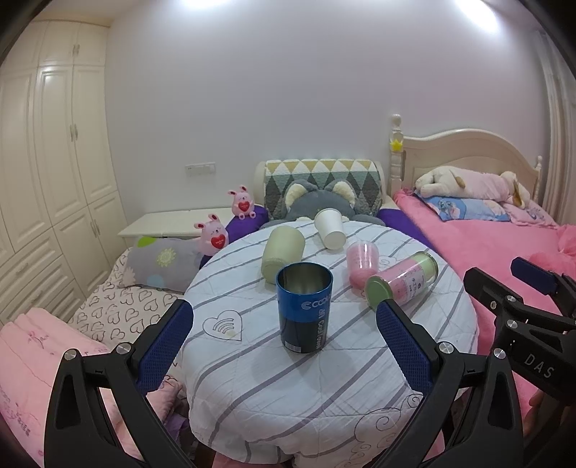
Q1. Next: the blue cup seen at (304,311) or the green cup seen at (283,254), which is closer to the camera?
A1. the blue cup

Q2. What's the distance from my viewpoint to the round bench seen at (324,396)?
A2. Its depth is about 206 millimeters.

Q3. How far back from the lens is the surface at (378,82)?
A3. Depth: 1004 millimeters.

Q4. Could you work out the distance between the surface at (423,191) and the blue cup seen at (304,311)?
A4. They're about 1193 millimeters apart.

